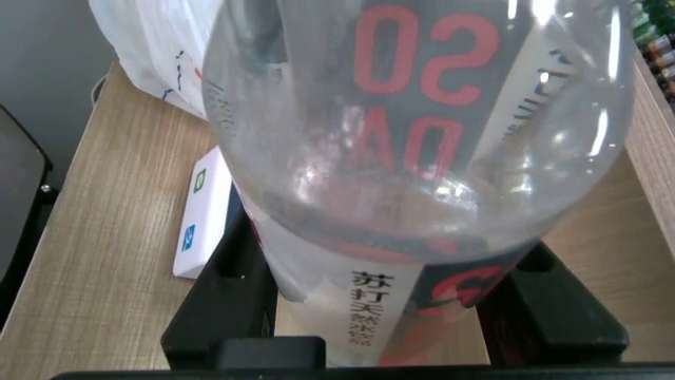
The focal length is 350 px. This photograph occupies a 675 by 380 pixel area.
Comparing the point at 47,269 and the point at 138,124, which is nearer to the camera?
the point at 47,269

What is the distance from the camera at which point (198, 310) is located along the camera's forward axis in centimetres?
7.2

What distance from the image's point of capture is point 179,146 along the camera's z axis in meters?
0.294

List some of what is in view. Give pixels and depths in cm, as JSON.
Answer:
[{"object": "bench", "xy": [85, 263], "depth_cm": 22.9}]

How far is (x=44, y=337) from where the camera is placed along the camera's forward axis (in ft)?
0.675

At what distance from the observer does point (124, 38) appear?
0.906 ft

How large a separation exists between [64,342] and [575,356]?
0.265 m

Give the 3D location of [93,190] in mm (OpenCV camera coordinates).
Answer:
(-174, 2, 246)

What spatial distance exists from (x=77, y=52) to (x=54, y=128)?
0.242 metres

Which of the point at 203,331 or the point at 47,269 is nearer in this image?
the point at 203,331

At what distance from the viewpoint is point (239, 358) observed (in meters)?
0.062

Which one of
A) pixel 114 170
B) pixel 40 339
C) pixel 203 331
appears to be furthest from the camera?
pixel 114 170

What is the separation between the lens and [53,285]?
8.51 inches

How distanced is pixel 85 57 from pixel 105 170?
978 millimetres

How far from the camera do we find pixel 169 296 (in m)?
0.252

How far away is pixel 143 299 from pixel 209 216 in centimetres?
7.5

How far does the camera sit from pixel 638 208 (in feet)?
0.820

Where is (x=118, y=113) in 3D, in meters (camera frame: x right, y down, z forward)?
(-0.174, -0.059, 0.274)
